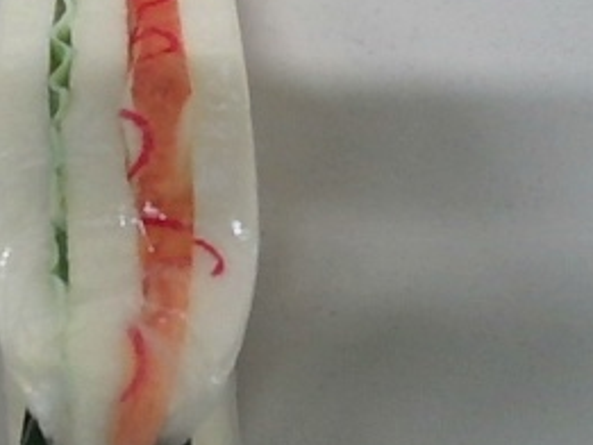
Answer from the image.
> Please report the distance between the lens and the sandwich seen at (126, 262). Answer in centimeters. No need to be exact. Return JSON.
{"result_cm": 14}
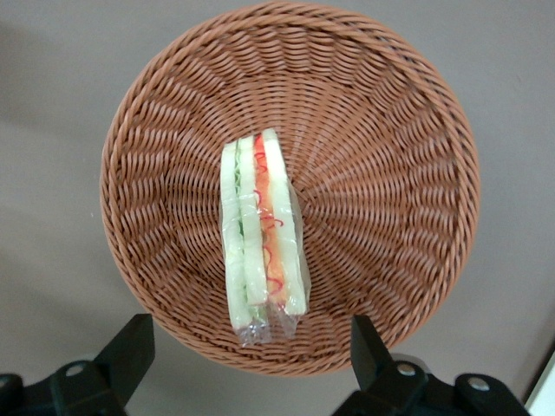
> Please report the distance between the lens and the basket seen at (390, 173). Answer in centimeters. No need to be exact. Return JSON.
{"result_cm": 29}
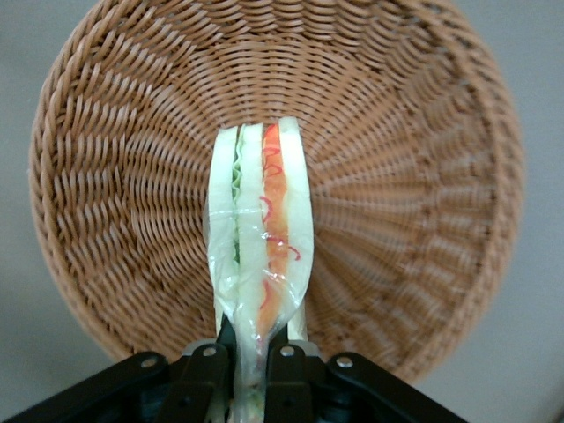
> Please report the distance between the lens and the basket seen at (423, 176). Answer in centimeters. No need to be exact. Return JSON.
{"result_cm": 23}
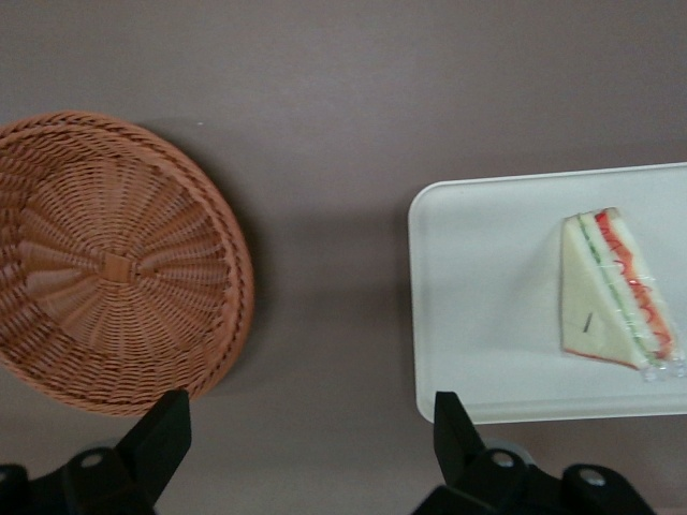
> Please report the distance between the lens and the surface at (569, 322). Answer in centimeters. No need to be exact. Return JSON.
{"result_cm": 41}
